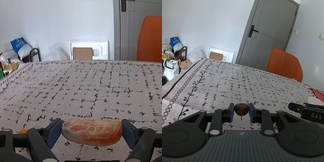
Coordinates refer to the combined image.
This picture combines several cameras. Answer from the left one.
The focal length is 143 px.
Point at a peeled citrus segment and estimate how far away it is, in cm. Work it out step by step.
Position in the image: (92, 132)
Endpoints: (61, 131), (122, 134)
Size in the image = sqrt((122 - 61)^2 + (134 - 131)^2) = 61 px
True size: about 5.2 cm
Depth = focal length * true size / size in the image = 143 * 5.2 / 61 = 12.2 cm
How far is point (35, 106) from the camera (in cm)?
26.8
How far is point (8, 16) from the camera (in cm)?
162.2
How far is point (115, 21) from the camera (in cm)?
145.5
